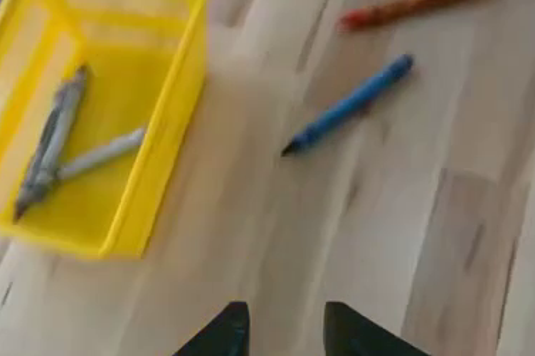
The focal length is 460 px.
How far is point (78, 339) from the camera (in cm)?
24.8
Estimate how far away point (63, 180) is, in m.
0.27
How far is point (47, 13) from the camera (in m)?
0.27
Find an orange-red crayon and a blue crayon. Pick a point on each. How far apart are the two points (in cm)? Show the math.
Orange-red crayon: pixel (370, 16), depth ≈ 27.4 cm
Blue crayon: pixel (396, 70), depth ≈ 25.6 cm
Difference across the image ≈ 4.0 cm
Depth difference = 27.4 - 25.6 = 1.8 cm
Distance = √(difference across the image² + depth difference²) = √(4.0² + 1.8²) = 4.4 cm
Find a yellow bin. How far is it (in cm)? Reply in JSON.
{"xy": [127, 29], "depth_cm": 27.3}
